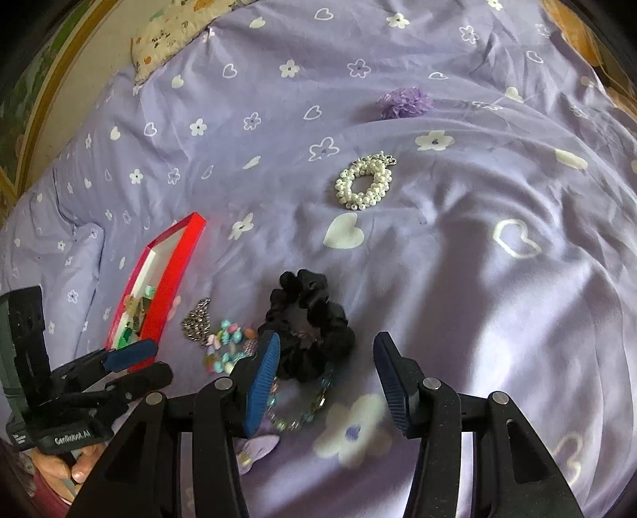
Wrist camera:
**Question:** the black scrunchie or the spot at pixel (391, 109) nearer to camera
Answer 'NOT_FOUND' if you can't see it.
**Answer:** black scrunchie

